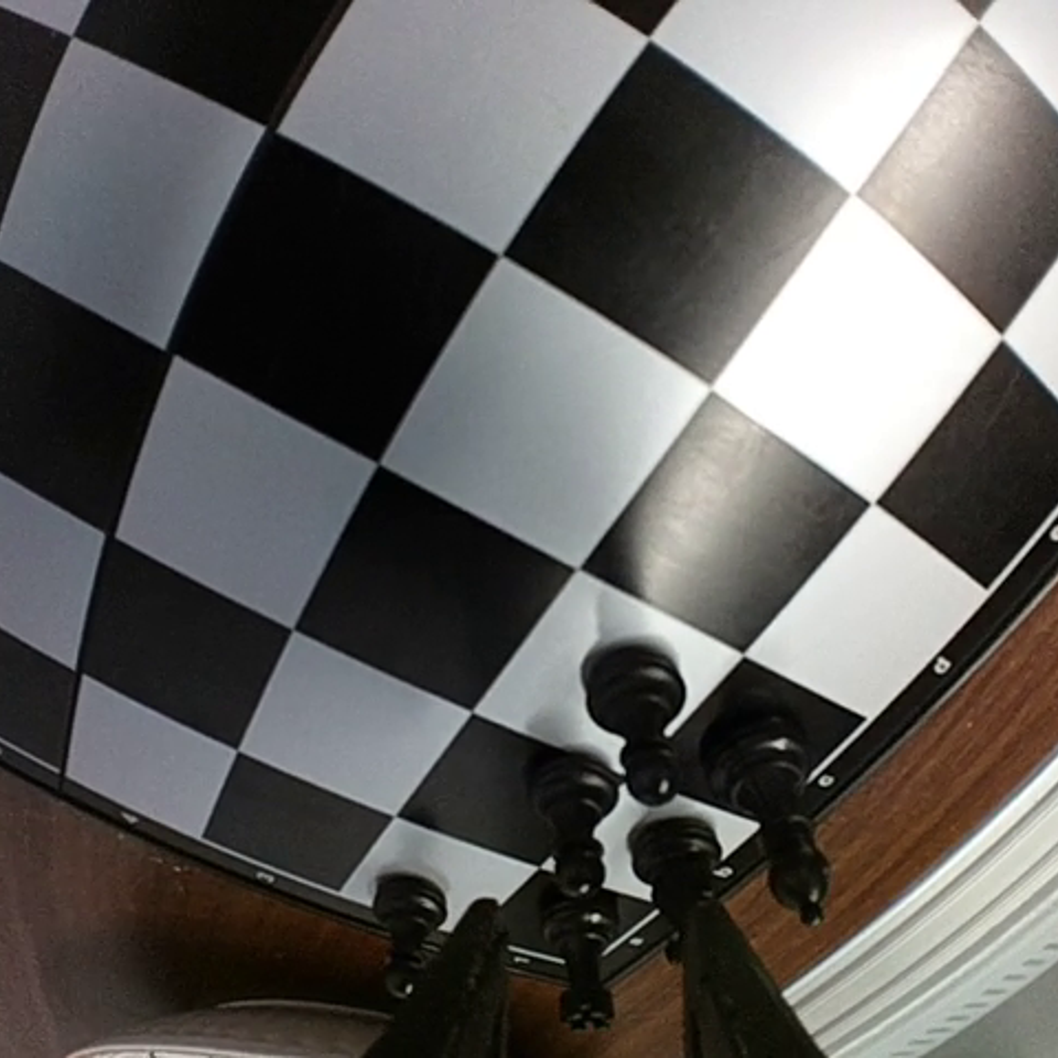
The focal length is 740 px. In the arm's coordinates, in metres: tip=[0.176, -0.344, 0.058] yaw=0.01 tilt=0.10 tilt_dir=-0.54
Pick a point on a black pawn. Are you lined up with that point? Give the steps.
Black pawn: at (631, 682)
Spot straight below the gripper: (582, 784)
Gap right in the picture ≈ 0.007 m
Gap up in the picture ≈ 0.021 m
Picture right, in the arm's axes = (cos(yaw), sin(yaw)) = (cos(0.01), sin(0.01)) = (1.000, 0.010)
Picture up, in the arm's axes = (-sin(yaw), cos(yaw)) = (-0.010, 1.000)
Move = gap right · picture right + gap up · picture up = 0.007 · (1.000, 0.010) + 0.021 · (-0.010, 1.000) = (0.007, 0.021) m
Target = tip + move = (0.176, -0.344) + (0.007, 0.021) = (0.183, -0.323) m
Distance to move = √(0.007² + 0.021²) = 0.022 m
Lined up (within 0.02 m)? 0.022 ≥ 0.02, so no
